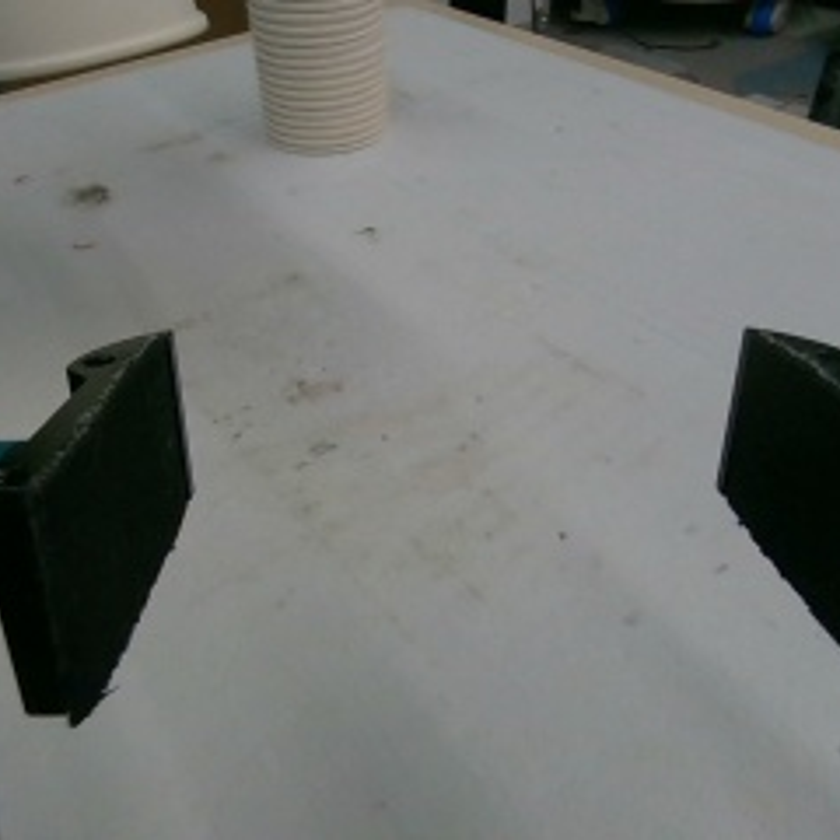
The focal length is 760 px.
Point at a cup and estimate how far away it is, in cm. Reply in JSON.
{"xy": [316, 36], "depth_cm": 38.5}
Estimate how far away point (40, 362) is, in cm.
29.7
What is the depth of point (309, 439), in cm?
25.9
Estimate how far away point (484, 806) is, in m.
0.170
